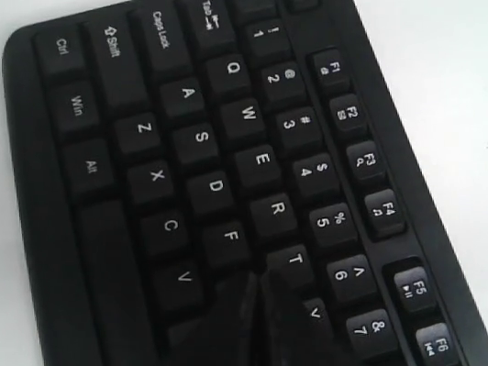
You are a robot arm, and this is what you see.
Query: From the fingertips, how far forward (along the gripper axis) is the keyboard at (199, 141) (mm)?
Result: 61 mm more.
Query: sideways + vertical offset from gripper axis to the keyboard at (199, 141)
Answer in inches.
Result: The gripper should go 0.8 in left and 1.4 in up.
